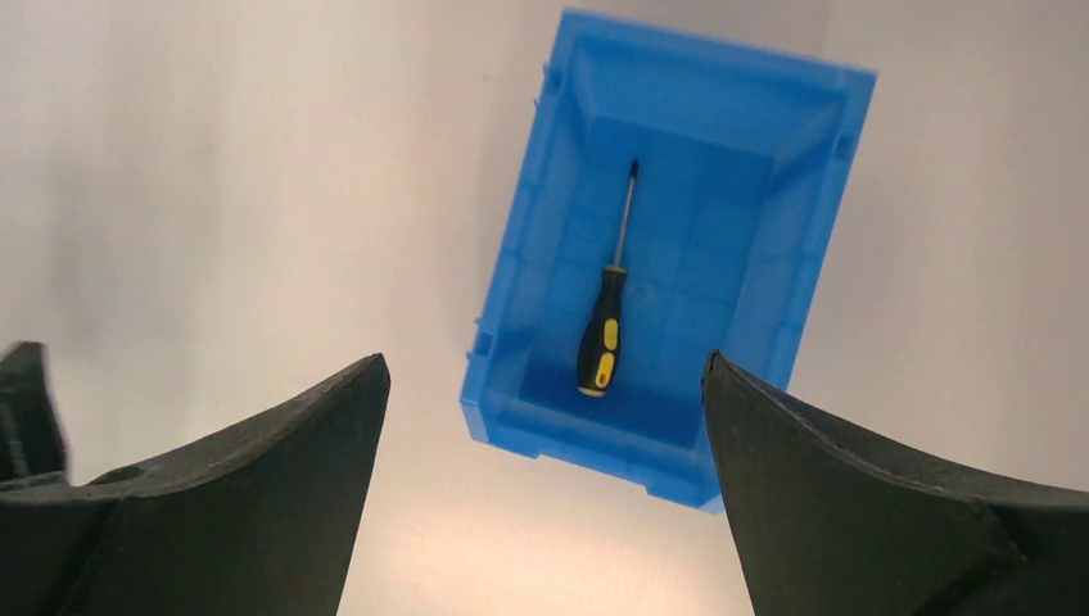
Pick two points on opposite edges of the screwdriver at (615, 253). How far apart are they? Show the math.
Real size ≈ 15.7 cm
Edge pixels: (592, 396), (630, 165)
Size in pixels = √((630 - 592)² + (396 - 165)²) = 234 px
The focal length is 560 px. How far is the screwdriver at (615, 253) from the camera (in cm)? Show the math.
Depth = focal length × real size / size in pixels = 560 × 15.7 / 234 = 37.6 cm
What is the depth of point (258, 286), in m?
0.416
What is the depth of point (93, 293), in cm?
43.5
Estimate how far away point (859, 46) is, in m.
0.357
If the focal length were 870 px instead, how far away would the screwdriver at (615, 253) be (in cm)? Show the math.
Depth = focal length × real size / size in pixels = 870 × 15.7 / 234 = 58.4 cm
